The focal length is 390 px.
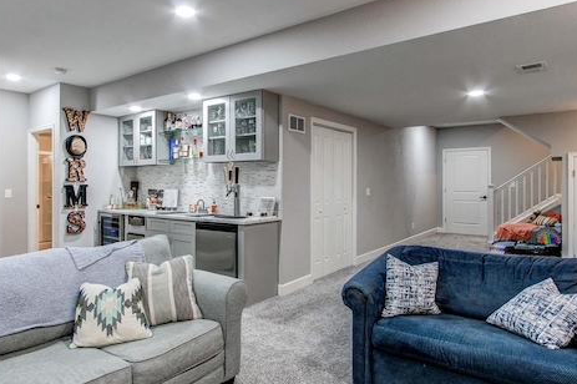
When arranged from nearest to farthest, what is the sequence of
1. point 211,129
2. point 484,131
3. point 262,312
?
point 262,312, point 211,129, point 484,131

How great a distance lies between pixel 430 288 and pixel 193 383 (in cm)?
160

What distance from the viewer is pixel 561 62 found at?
349 cm

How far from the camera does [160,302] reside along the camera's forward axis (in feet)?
7.39

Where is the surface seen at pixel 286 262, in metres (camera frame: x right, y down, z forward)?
(-0.04, 0.82, 4.52)

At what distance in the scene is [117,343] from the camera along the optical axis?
198 centimetres

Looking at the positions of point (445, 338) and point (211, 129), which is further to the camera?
point (211, 129)

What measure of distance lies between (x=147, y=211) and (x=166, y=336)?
3386 millimetres

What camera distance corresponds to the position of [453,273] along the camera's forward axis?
2720 mm

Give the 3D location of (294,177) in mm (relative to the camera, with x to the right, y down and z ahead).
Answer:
(65, -173, 4681)

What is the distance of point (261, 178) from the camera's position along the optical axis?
183 inches

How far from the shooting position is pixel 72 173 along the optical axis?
512 centimetres

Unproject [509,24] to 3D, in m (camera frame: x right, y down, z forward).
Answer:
(1.43, -1.09, 2.62)

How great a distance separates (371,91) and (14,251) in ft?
17.8

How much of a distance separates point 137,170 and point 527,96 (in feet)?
18.0

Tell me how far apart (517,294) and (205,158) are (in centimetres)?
349

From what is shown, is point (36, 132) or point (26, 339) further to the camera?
point (36, 132)

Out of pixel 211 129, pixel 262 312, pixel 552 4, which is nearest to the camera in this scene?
pixel 552 4

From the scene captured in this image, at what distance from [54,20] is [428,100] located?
4.15 metres

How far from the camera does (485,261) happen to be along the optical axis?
268 cm

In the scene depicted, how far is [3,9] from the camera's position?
291 cm

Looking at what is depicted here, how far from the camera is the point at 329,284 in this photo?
4.88 metres

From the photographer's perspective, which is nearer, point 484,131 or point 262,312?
point 262,312
